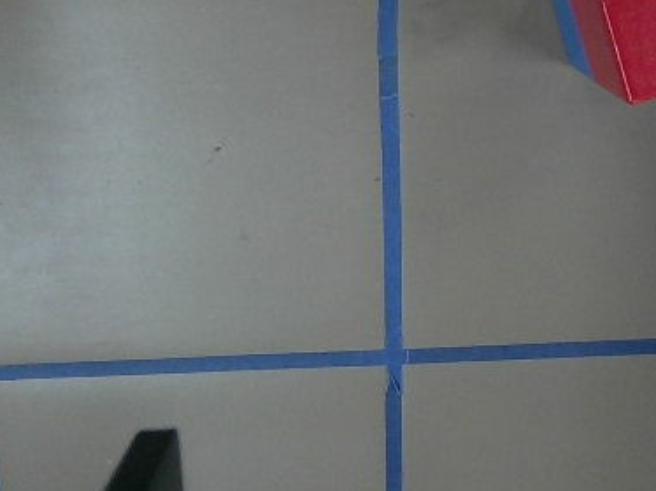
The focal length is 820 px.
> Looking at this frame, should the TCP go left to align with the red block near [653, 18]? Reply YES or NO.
NO
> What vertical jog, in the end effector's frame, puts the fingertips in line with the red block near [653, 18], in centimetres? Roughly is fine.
9 centimetres up
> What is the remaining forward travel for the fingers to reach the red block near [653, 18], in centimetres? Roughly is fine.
18 centimetres
